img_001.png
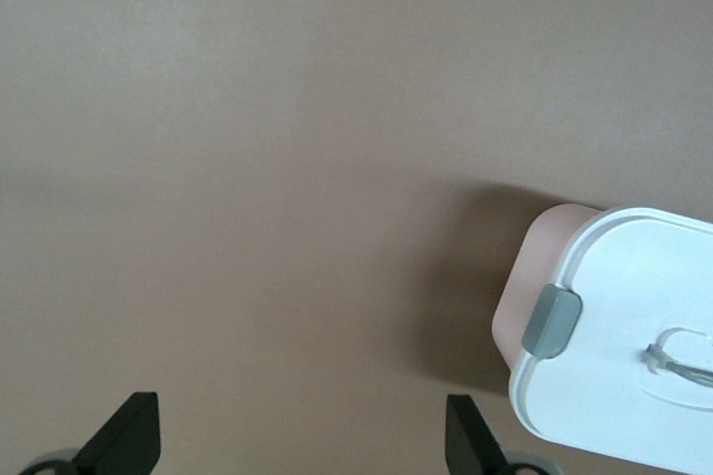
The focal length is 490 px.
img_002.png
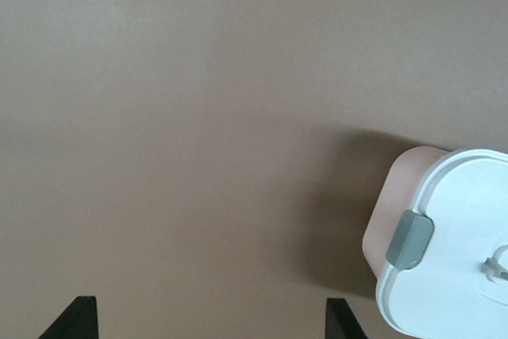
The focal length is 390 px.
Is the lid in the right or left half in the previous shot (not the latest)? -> right
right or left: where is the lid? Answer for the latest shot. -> right
